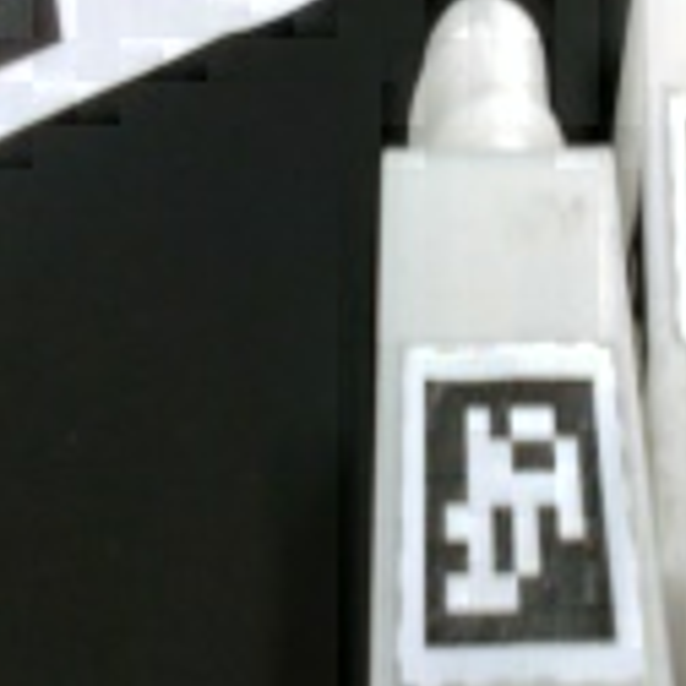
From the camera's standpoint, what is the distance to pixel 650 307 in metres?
0.102

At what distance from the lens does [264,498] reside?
5.14 inches

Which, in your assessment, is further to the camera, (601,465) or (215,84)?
(215,84)

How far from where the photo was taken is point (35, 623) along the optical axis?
0.413ft

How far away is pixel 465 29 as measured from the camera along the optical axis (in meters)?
0.130

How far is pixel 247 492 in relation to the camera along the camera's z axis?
0.430 ft

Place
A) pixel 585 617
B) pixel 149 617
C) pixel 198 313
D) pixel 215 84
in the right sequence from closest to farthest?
pixel 585 617 → pixel 149 617 → pixel 198 313 → pixel 215 84

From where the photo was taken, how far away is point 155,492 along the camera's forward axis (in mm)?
132

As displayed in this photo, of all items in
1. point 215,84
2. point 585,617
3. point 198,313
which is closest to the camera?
point 585,617

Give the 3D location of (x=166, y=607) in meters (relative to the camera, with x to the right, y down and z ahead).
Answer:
(-0.025, 0.021, 0.125)

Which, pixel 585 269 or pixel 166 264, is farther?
pixel 166 264

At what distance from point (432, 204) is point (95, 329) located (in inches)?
2.53

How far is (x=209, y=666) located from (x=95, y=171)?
0.204 ft

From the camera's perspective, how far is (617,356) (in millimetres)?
97

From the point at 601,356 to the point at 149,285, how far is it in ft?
0.264

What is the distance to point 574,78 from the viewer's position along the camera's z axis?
0.523ft

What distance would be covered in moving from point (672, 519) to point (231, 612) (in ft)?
0.205

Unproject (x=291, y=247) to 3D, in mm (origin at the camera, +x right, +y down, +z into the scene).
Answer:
(-9, -9, 149)

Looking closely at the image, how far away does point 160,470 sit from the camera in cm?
13.4

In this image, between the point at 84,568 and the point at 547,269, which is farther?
the point at 84,568

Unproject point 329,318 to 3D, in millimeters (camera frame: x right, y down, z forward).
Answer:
(-2, -2, 143)
